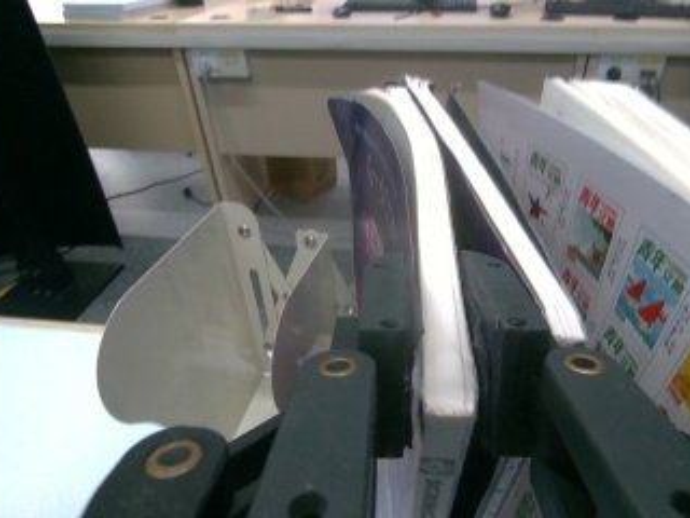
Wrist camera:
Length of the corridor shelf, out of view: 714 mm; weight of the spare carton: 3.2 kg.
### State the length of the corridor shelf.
The corridor shelf is 714 mm long.

### Which lies at the greater depth: the spot at pixel (494, 89) or the spot at pixel (302, 303)?
spot at pixel (302, 303)

### So is the spot at pixel (279, 383) further from the camera than 200 millimeters, would you say? Write 1 for yes and 0 for no.
1

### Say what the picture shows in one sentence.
The picture shows a dark gripper holding an upright book or magazine next to a pale metal bookend in an office-like room.

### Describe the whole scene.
A dark gripper is closed around a thick book or magazine standing upright among other publications, with a pale metal bookend to the left. On the right is a light cover printed with small colourful pictures. Behind them are a beige desk with items on top, wall-style sockets and cables, and part of a black screen at the left edge.

### The pale bookend located at (201, 324) and the spot at pixel (238, 337): which of them is farther from the lens?
spot at pixel (238, 337)

### How much is the distance from the spot at pixel (302, 303) to the pale bookend located at (201, 324)? Answer in mm.
79

